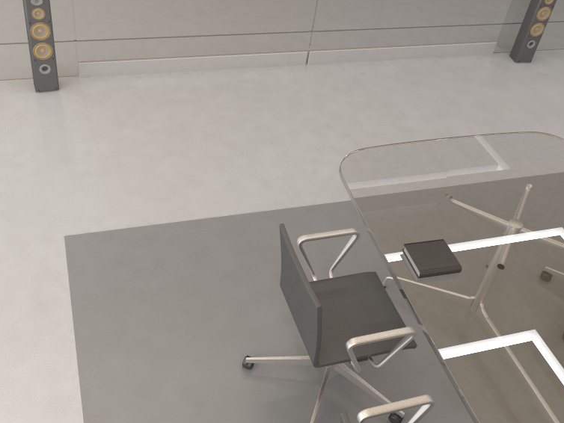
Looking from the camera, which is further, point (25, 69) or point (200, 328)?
point (25, 69)

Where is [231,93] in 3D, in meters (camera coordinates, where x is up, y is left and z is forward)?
(0.84, 0.36, 4.69)

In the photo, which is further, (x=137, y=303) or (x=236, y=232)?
(x=236, y=232)

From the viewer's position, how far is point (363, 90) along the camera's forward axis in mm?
4947

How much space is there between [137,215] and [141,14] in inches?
61.8

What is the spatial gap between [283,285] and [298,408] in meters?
0.57

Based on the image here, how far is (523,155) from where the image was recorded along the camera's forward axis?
328cm

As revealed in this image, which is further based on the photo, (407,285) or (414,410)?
(414,410)

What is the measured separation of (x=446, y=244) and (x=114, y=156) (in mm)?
2192

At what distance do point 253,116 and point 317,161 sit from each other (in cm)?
61

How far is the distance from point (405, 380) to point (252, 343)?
72cm

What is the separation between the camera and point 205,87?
4710mm

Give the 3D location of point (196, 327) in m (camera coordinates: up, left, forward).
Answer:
(-0.55, 0.41, 3.15)

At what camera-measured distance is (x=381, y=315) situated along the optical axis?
2.80m

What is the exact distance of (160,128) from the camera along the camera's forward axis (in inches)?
169

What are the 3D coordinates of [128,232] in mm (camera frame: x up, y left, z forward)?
(-114, 824, 3552)

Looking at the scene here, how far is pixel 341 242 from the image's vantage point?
3.70 m

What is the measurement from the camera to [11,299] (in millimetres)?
3144

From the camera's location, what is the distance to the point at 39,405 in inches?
109

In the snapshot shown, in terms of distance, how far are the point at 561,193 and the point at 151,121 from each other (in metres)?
2.53

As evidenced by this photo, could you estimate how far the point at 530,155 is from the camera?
3287 millimetres

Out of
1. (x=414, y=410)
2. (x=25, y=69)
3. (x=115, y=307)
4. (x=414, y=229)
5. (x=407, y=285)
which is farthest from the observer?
(x=25, y=69)

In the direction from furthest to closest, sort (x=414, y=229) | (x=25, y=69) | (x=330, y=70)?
(x=330, y=70) > (x=25, y=69) > (x=414, y=229)
